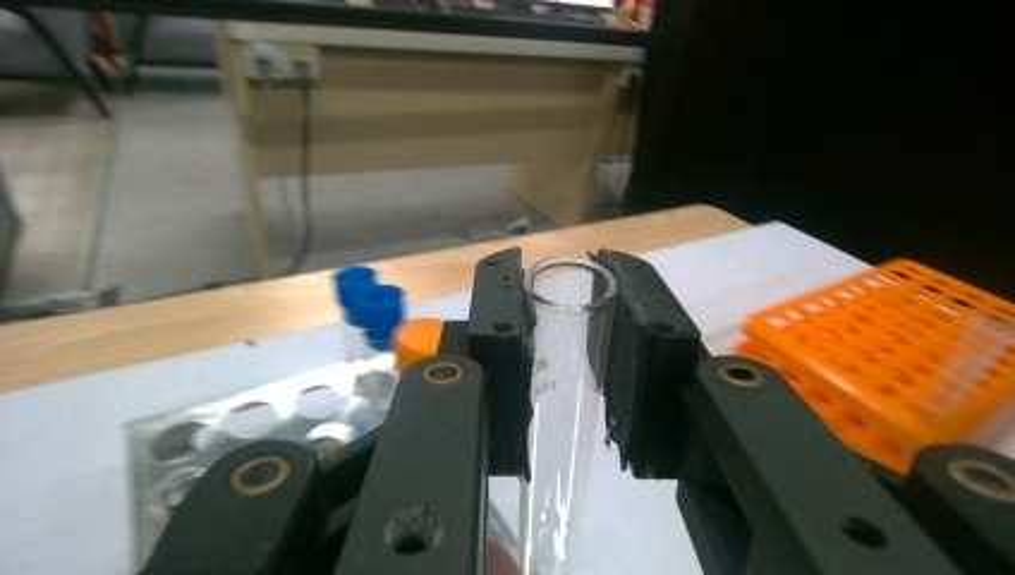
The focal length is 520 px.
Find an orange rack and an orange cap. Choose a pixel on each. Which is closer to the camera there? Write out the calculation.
Orange rack: at (889, 346), depth: about 33.8 cm
Orange cap: at (417, 334), depth: about 16.0 cm
Compare the depths: 16.0 < 33.8
Closer to the camera: orange cap
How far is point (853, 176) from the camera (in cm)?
112.4
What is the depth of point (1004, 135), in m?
0.893
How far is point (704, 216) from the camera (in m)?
0.674
